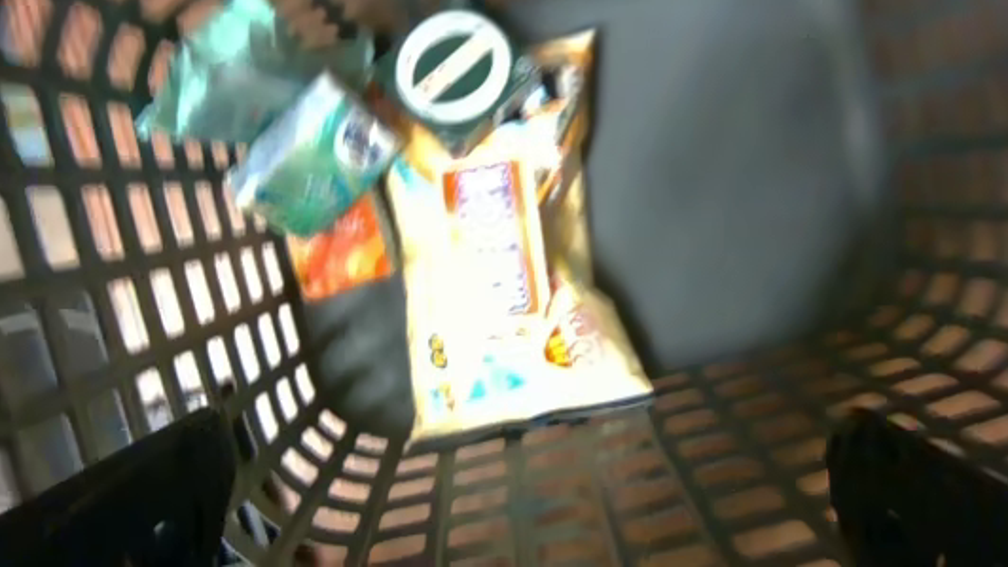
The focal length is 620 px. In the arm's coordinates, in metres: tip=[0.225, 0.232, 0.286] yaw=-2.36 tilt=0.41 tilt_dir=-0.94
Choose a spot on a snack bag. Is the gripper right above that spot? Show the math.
Snack bag: at (495, 272)
Spot straight below the gripper: (497, 269)
Error right in the picture ~ -0.001 m
Error up in the picture ~ -0.001 m
Picture right, in the arm's axes = (cos(yaw), sin(yaw)) = (cos(-2.36), sin(-2.36)) = (-0.710, -0.704)
Picture up, in the arm's axes = (-sin(yaw), cos(yaw)) = (0.704, -0.710)
Move = error right * picture right + error up * picture up = -0.001 * (-0.710, -0.704) + (-0.001) * (0.704, -0.710) = (0.000, 0.001) m
Goal = tip + move = (0.225, 0.232) + (0.000, 0.001) = (0.225, 0.233) m
Length of the move = sqrt(0.000**2 + 0.001**2) = 0.001 m
Lined up (within 0.02 m)? 0.001 < 0.02, so yes
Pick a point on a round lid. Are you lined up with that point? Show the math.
Round lid: at (451, 65)
Spot straight below the gripper: (497, 269)
Error right in the picture ~ -0.024 m
Error up in the picture ~ 0.105 m
Picture right, in the arm's axes = (cos(yaw), sin(yaw)) = (cos(-2.36), sin(-2.36)) = (-0.710, -0.704)
Picture up, in the arm's axes = (-sin(yaw), cos(yaw)) = (0.704, -0.710)
Move = error right * picture right + error up * picture up = -0.024 * (-0.710, -0.704) + 0.105 * (0.704, -0.710) = (0.091, -0.058) m
Goal = tip + move = (0.225, 0.232) + (0.091, -0.058) = (0.316, 0.174) m
Length of the move = sqrt(0.091**2 + (-0.058)**2) = 0.108 m
Lined up (within 0.02 m)? 0.108 >= 0.02, so no
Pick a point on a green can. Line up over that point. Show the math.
Green can: at (306, 160)
Spot straight below the gripper: (497, 269)
Error right in the picture ~ -0.089 m
Error up in the picture ~ 0.053 m
Picture right, in the arm's axes = (cos(yaw), sin(yaw)) = (cos(-2.36), sin(-2.36)) = (-0.710, -0.704)
Picture up, in the arm's axes = (-sin(yaw), cos(yaw)) = (0.704, -0.710)
Move = error right * picture right + error up * picture up = -0.089 * (-0.710, -0.704) + 0.053 * (0.704, -0.710) = (0.101, 0.025) m
Goal = tip + move = (0.225, 0.232) + (0.101, 0.025) = (0.326, 0.257) m
Length of the move = sqrt(0.101**2 + 0.025**2) = 0.104 m
Lined up before the move (within 0.02 m)? 0.104 >= 0.02, so no
